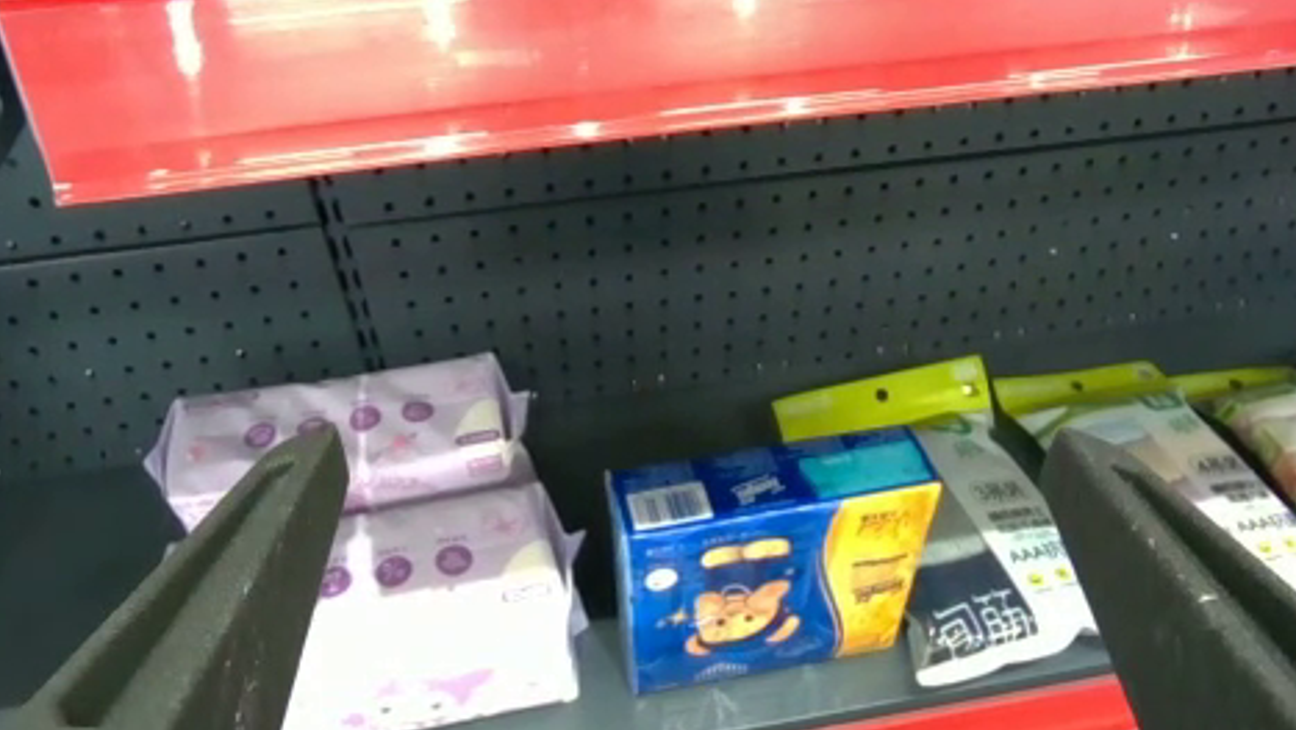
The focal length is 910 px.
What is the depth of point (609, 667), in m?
0.548
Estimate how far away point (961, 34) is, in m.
0.208
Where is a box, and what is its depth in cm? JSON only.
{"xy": [772, 534], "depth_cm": 45.0}
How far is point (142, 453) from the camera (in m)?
0.679
